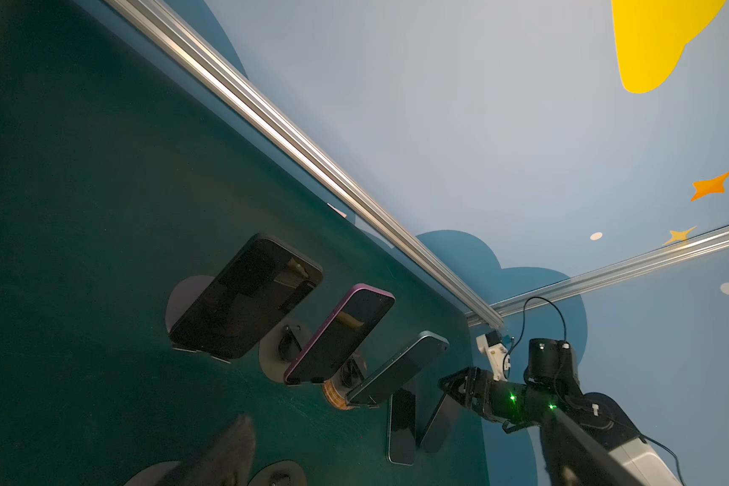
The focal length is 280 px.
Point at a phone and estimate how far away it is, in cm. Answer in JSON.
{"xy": [365, 305], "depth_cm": 31.2}
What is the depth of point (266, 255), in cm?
23.4
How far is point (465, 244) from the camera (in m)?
0.674
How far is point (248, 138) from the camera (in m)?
0.456
